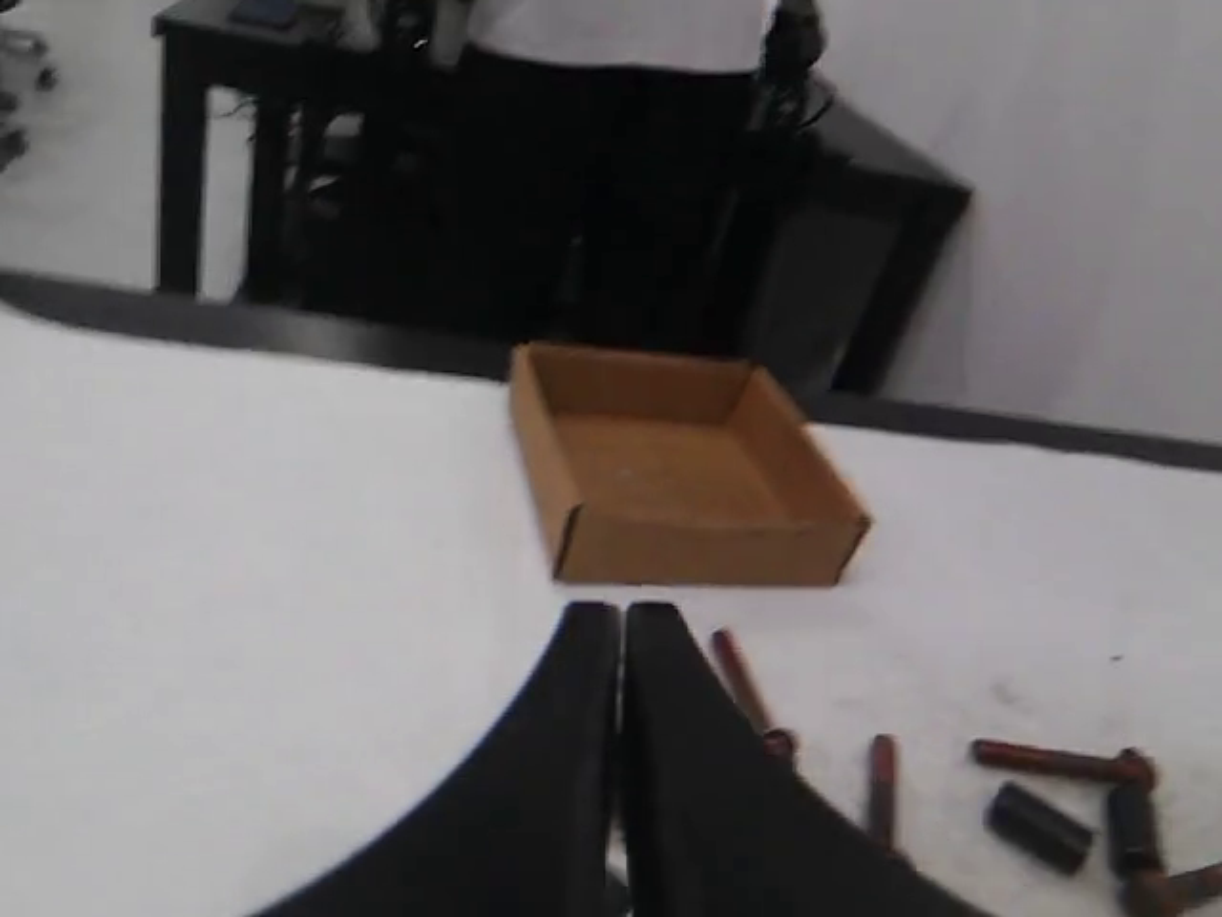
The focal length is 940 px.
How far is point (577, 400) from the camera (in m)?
0.548
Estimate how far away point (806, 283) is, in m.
1.775
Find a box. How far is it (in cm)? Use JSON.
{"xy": [694, 549], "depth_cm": 42.8}
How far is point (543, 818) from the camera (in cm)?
7.0
